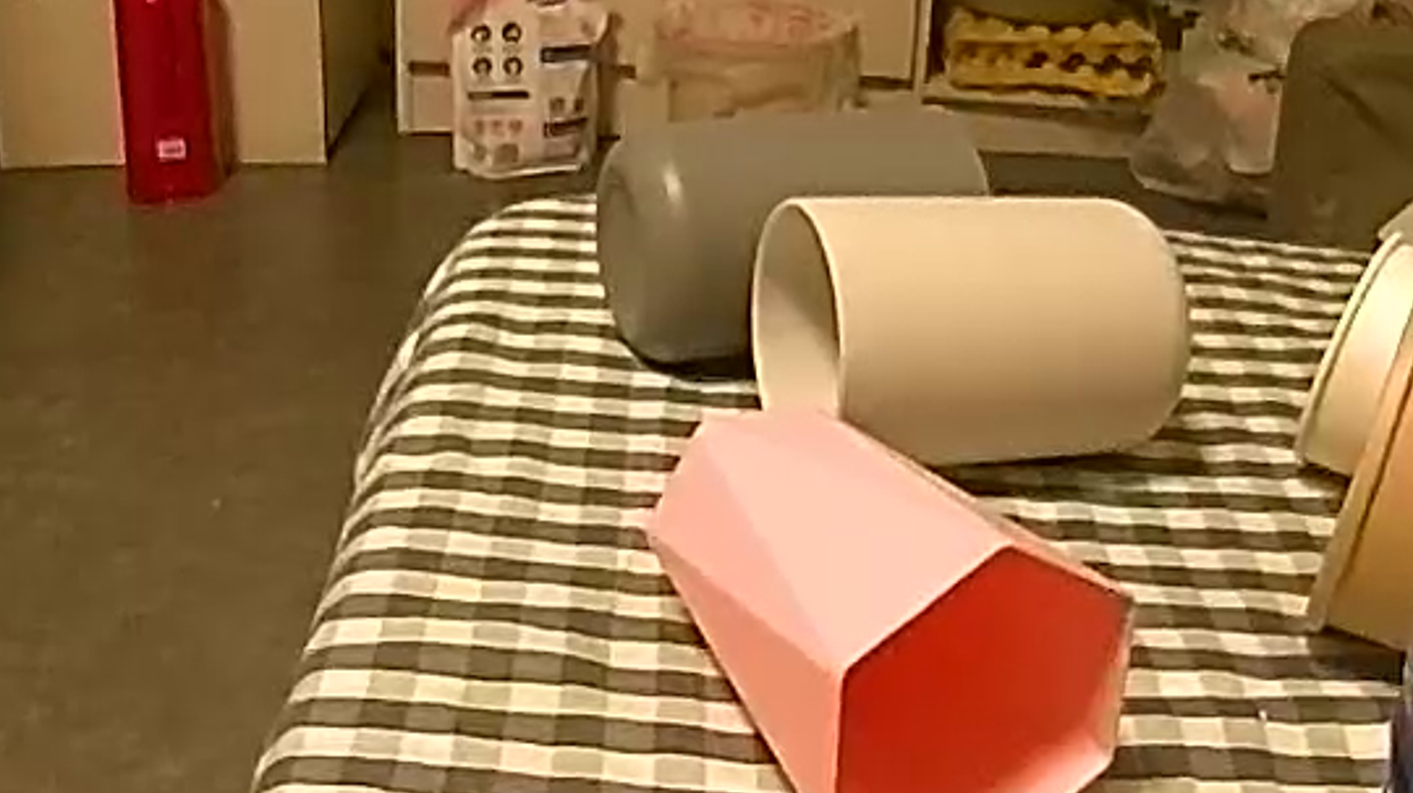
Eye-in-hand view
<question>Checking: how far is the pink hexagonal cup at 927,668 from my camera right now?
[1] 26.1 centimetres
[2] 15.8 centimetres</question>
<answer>[1] 26.1 centimetres</answer>
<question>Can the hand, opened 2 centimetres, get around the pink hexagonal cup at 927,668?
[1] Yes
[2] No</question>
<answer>[2] No</answer>
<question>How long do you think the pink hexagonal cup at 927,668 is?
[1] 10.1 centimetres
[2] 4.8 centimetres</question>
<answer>[1] 10.1 centimetres</answer>
